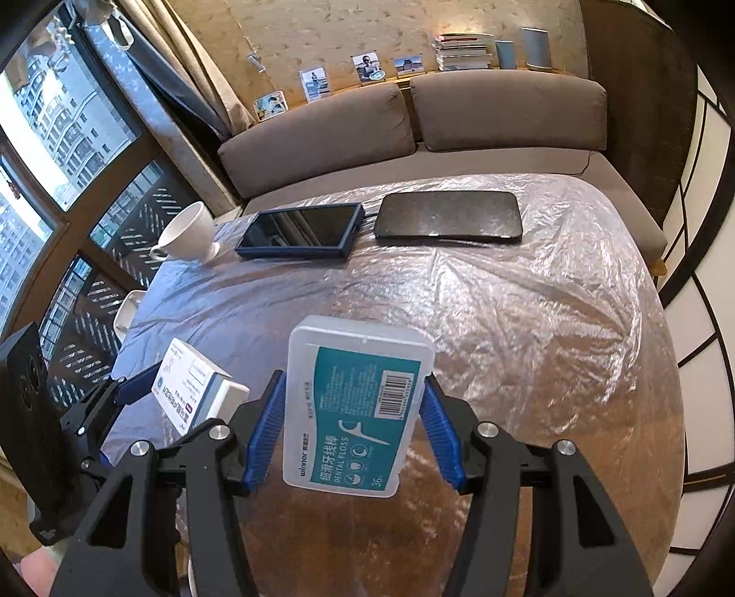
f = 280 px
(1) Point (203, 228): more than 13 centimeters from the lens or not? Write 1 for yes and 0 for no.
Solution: 1
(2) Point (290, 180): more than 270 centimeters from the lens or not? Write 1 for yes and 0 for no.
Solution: 0
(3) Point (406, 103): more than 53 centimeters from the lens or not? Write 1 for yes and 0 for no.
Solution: 1
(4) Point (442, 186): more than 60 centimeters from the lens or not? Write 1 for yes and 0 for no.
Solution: 0
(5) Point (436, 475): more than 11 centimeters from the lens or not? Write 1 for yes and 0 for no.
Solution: 1
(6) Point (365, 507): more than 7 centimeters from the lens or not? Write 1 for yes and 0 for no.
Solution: 1
